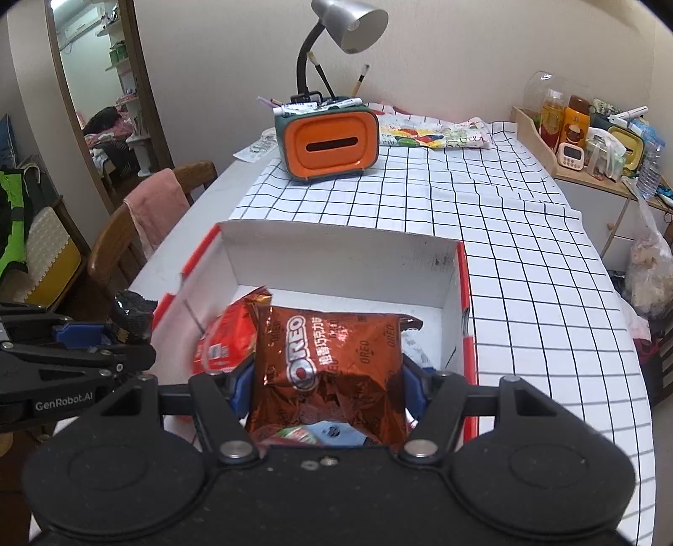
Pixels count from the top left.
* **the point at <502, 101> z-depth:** 736 mm
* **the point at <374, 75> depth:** 802 mm
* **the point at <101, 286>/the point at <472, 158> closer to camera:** the point at <101, 286>
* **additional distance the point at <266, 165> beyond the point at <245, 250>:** 321 mm
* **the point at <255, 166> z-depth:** 699 mm
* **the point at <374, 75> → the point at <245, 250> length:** 779 mm
